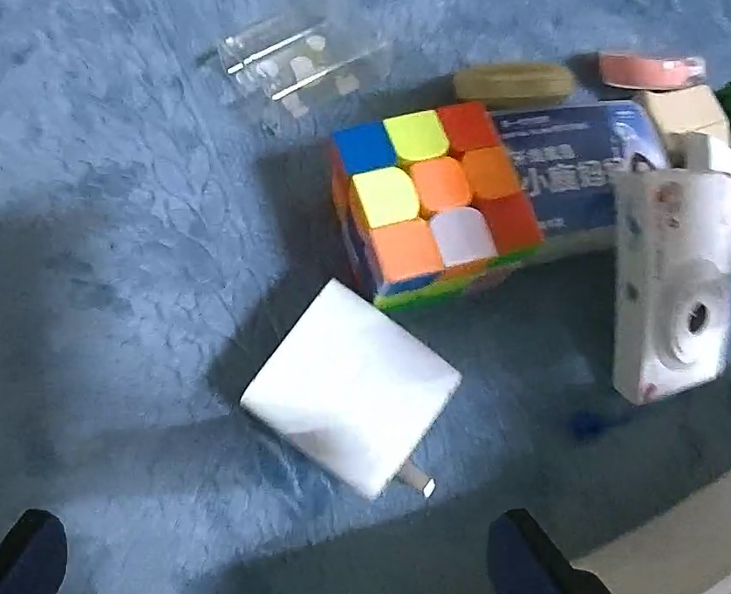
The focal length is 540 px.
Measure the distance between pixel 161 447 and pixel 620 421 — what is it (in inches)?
7.05

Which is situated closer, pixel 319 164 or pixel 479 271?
pixel 479 271

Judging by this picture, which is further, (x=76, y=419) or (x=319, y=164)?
(x=319, y=164)

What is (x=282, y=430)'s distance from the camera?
0.522ft

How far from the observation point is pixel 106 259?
192 millimetres

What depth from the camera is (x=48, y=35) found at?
0.218m

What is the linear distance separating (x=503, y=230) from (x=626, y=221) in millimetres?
58

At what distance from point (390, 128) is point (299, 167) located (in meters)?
0.058

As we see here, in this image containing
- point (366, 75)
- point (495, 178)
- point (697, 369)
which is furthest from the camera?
point (366, 75)

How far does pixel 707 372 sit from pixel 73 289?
0.259m

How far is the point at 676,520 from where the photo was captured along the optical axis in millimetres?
170

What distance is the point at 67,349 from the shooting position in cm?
18.2

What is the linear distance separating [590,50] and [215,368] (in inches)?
9.47

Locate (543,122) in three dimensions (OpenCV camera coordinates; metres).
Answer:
(0.069, -0.067, 0.191)

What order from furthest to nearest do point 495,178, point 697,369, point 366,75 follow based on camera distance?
1. point 366,75
2. point 697,369
3. point 495,178

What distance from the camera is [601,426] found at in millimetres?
195

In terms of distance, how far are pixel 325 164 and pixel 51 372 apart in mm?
135

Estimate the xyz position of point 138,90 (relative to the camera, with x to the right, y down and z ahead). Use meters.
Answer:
(-0.096, -0.095, 0.212)

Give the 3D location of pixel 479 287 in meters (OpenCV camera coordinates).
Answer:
(0.042, -0.004, 0.193)

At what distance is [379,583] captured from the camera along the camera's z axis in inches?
6.82

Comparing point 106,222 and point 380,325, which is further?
point 106,222

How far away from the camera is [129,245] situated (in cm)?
19.4

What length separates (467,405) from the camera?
192mm
